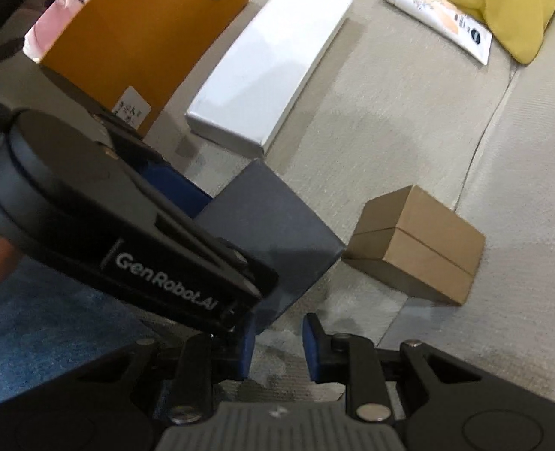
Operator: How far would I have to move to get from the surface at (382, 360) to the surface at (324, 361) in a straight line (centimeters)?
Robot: It comes to 1.7 cm.
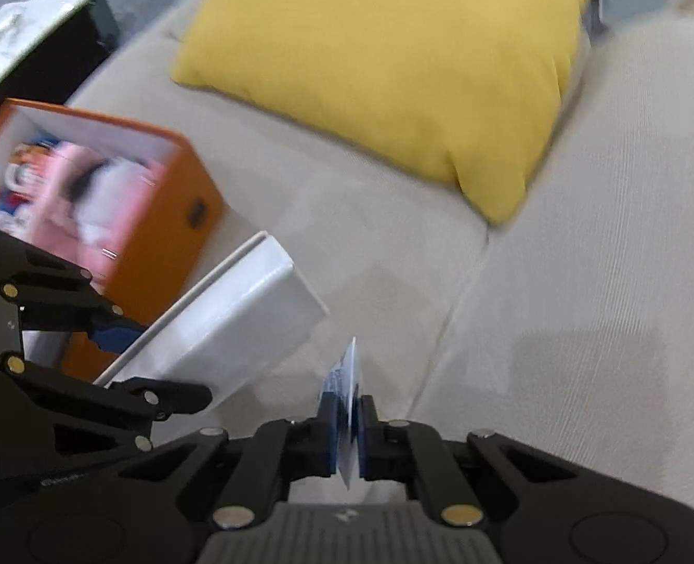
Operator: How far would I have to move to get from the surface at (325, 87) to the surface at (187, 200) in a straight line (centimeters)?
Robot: It comes to 16.6 cm.
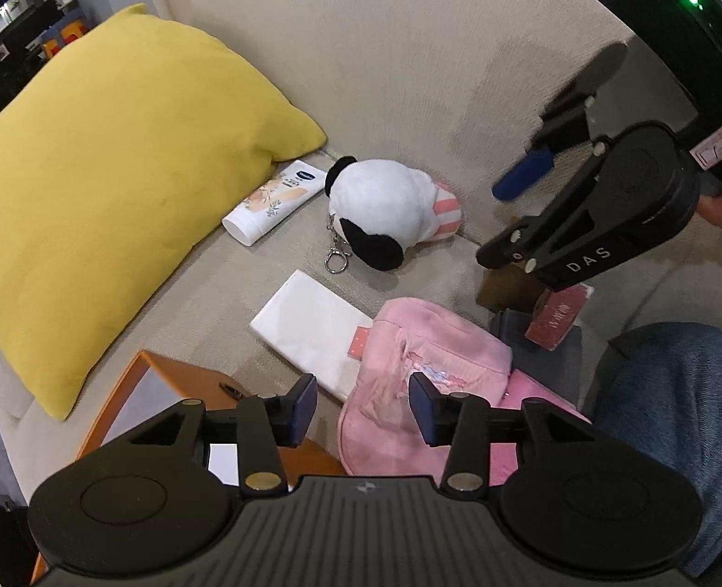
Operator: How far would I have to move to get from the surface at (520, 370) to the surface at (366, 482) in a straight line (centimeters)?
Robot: It comes to 17.2 cm.
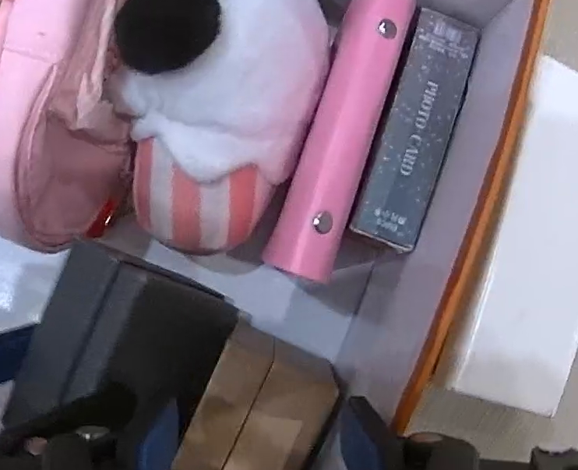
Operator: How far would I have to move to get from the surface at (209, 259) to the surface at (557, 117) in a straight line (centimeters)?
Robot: It comes to 16.4 cm.
